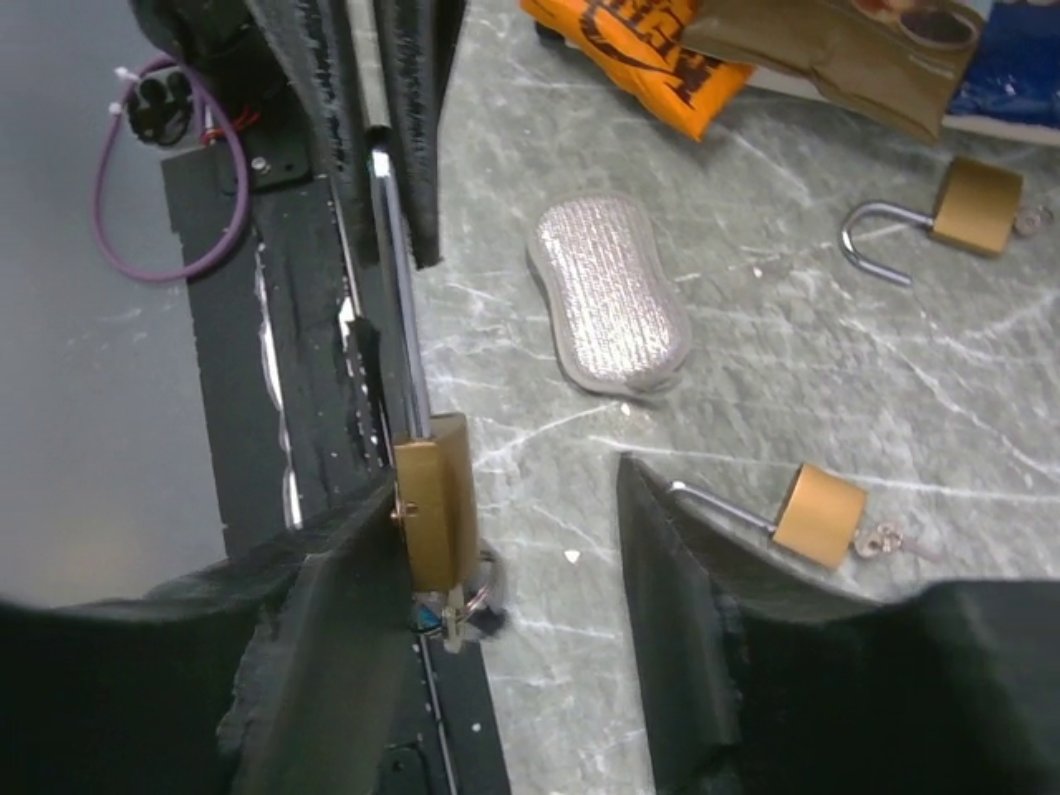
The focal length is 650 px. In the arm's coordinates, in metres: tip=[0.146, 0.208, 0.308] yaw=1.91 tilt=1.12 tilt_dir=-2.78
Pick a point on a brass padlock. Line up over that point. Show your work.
Brass padlock: pixel (434, 499)
Where the gripper would land: (553, 531)
Error right in the picture ~ -0.012 m
Error up in the picture ~ -0.009 m, after correcting for the viewing angle (in raw pixels, the point is above the landing spot)
Picture right, in the arm's axes = (cos(yaw), sin(yaw)) = (cos(1.91), sin(1.91)) = (-0.333, 0.943)
Picture up, in the arm's axes = (-sin(yaw), cos(yaw)) = (-0.943, -0.333)
Move = error right * picture right + error up * picture up = -0.012 * (-0.333, 0.943) + (-0.009) * (-0.943, -0.333) = (0.012, -0.008) m
Target = tip + move = (0.146, 0.208) + (0.012, -0.008) = (0.158, 0.200) m
Length of the move = sqrt(0.012**2 + (-0.008)**2) = 0.014 m
Already lined up (within 0.02 m)? 0.014 < 0.02, so yes
